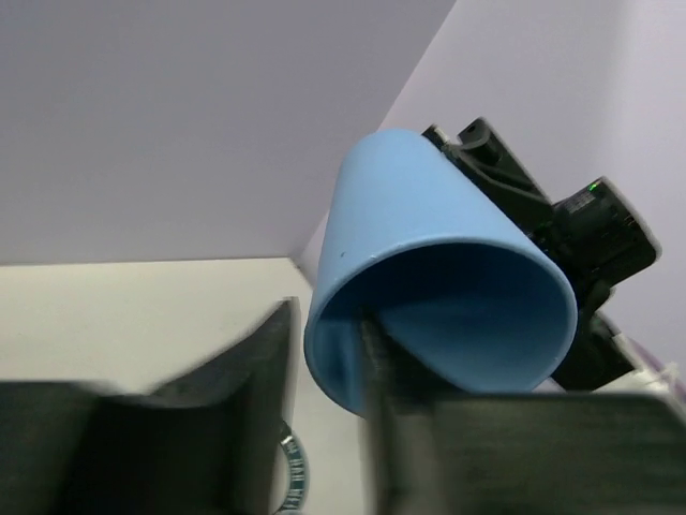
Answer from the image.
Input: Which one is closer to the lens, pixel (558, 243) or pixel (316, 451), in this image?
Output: Pixel (558, 243).
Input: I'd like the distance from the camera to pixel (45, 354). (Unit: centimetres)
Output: Approx. 60.2 cm.
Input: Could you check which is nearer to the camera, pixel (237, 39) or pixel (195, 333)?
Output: Pixel (237, 39).
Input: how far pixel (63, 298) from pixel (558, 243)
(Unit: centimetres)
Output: Approx. 72.7 cm.
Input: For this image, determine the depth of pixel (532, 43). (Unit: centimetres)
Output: Approx. 73.8 cm.
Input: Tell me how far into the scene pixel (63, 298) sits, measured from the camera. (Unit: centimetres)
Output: Approx. 68.4 cm.
